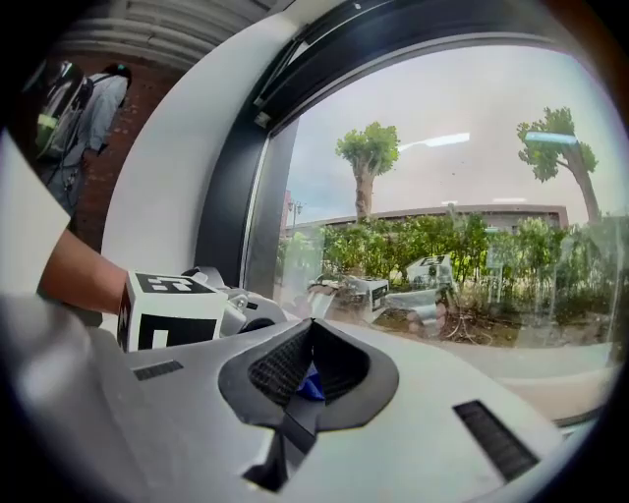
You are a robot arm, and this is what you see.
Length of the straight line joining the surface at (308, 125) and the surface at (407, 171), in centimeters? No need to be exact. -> 31
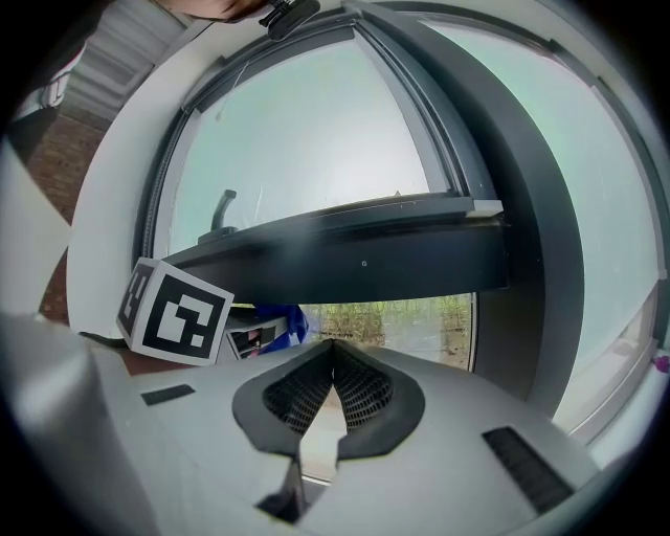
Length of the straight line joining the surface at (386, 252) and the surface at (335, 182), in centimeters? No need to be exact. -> 16
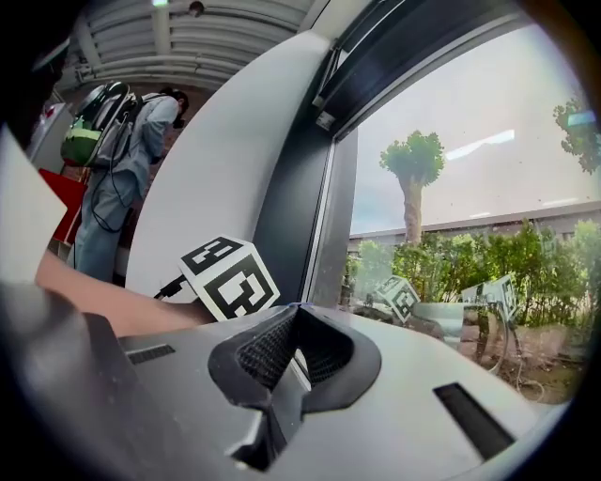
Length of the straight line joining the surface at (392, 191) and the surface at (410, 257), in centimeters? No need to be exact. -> 12
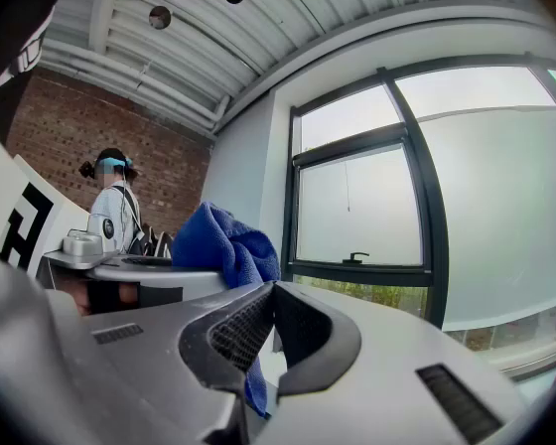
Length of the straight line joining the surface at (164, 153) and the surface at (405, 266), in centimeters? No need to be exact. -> 233
